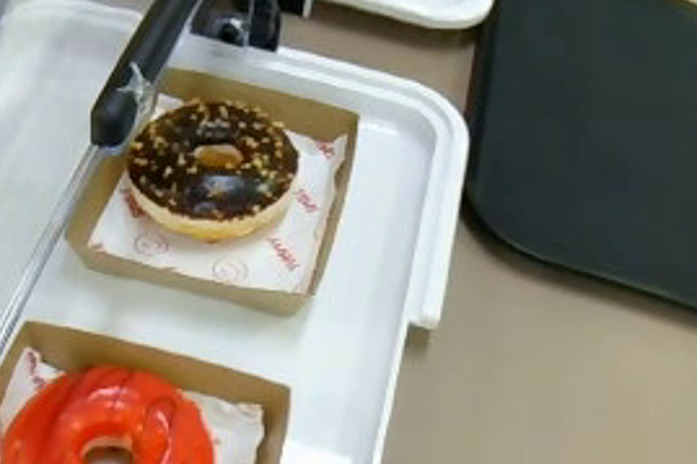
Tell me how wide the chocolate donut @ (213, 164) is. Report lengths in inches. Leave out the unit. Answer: 3.6
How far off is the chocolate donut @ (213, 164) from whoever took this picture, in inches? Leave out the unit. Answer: 19.8
